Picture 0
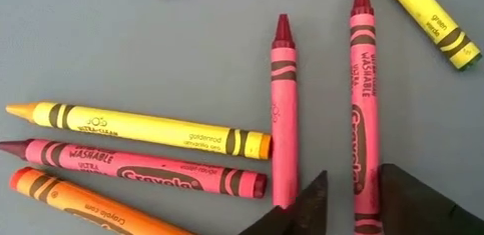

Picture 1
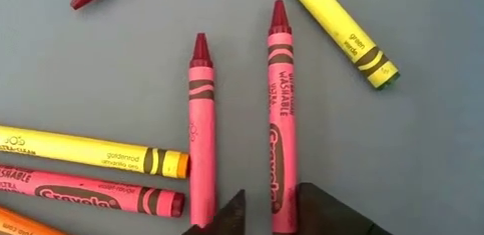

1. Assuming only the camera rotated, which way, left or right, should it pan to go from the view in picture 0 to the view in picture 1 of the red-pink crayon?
right
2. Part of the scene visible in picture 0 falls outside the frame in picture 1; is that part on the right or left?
left
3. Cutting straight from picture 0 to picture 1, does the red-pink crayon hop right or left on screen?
left
